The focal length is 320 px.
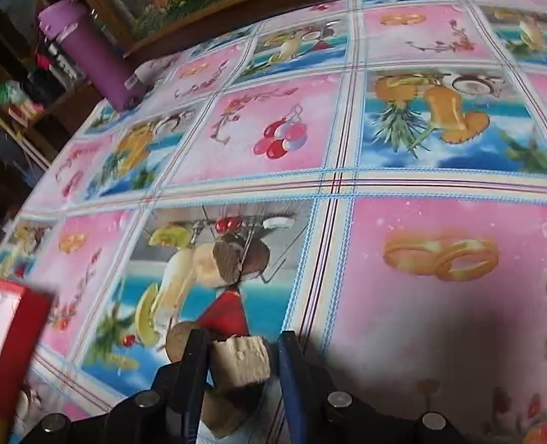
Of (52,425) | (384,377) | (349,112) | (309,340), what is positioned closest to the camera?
(52,425)

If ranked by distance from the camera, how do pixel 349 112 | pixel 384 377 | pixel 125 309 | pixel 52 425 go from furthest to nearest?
pixel 349 112 > pixel 125 309 > pixel 384 377 > pixel 52 425

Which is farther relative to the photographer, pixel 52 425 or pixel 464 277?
pixel 464 277

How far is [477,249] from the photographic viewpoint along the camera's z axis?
117mm

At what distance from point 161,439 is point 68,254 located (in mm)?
240

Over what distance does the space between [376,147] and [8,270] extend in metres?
0.400

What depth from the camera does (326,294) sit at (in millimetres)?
132

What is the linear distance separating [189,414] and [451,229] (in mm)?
127

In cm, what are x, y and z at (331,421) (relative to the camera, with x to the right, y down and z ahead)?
(1.5, 4.8, 6.5)

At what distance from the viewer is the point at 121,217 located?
235 millimetres

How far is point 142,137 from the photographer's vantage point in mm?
320

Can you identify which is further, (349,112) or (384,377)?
(349,112)

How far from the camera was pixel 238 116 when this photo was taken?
26.0 centimetres

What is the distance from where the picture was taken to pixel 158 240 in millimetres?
197

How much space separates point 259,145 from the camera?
219 millimetres

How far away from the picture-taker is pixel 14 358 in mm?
161

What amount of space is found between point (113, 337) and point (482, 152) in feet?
0.779

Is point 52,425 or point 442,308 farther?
point 442,308

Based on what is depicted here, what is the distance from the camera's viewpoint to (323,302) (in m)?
0.130

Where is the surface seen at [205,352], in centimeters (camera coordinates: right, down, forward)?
(-2.2, 4.3, 9.8)

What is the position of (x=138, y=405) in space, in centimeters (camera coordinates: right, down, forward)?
(-3.3, 4.6, 6.4)

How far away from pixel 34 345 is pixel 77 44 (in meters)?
0.398

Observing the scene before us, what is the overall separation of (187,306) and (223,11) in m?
1.176
